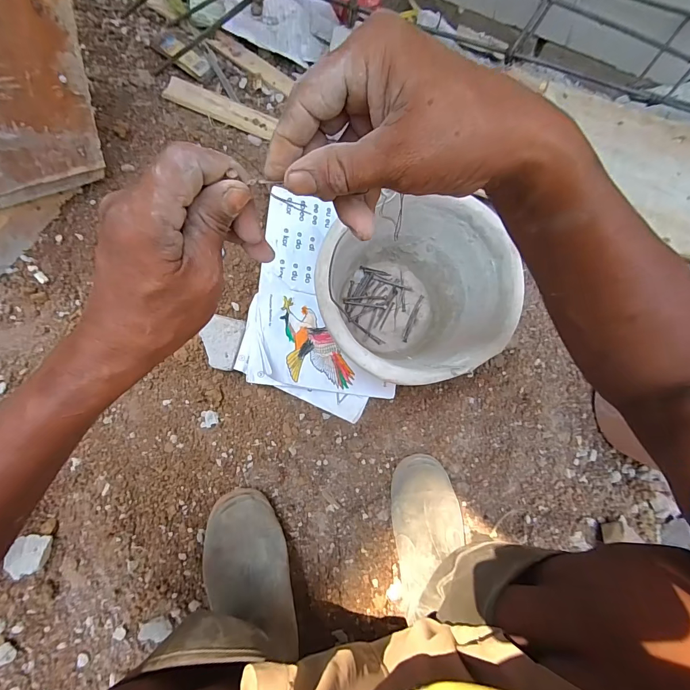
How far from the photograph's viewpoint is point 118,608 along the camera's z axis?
469mm

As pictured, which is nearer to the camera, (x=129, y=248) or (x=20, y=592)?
(x=129, y=248)

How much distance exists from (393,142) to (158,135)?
527 mm

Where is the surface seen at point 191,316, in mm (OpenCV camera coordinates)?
(-88, -16, 202)

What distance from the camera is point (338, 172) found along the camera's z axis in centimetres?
18.7

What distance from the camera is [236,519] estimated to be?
46.3 cm

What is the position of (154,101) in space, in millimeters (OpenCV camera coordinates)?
(-294, -374, 551)

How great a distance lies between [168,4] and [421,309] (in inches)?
24.89

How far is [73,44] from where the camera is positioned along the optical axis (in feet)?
1.185

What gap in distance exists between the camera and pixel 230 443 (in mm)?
524

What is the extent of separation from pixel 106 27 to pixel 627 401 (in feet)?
2.751

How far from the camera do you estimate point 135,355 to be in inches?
7.67

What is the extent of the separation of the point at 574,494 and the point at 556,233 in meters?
0.579

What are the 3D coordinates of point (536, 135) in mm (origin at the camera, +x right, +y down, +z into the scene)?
(88, -97, 173)

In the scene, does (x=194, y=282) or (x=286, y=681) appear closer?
(x=194, y=282)

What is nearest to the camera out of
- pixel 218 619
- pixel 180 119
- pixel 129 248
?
pixel 129 248

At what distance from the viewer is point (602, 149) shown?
591 millimetres

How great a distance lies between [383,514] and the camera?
55.5cm

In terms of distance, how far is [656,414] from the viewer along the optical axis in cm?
25.9

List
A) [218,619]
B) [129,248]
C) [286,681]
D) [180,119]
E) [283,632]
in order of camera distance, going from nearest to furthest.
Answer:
1. [129,248]
2. [286,681]
3. [218,619]
4. [283,632]
5. [180,119]

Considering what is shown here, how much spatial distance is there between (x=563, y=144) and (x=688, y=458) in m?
0.196

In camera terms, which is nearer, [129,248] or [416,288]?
[129,248]

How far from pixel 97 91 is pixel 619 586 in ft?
2.643
